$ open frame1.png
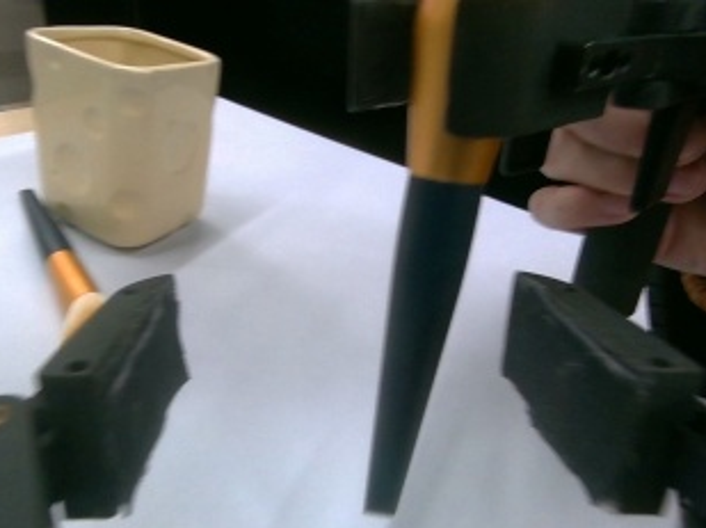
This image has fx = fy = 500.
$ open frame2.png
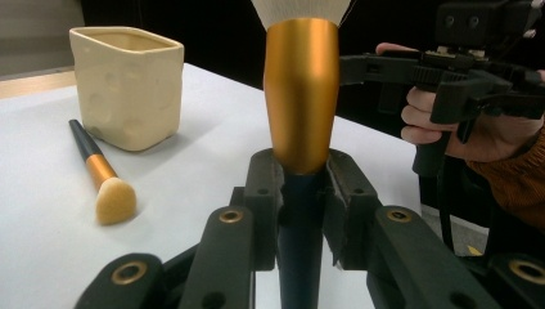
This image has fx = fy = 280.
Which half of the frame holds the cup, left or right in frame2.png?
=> left
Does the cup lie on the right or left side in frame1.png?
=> left
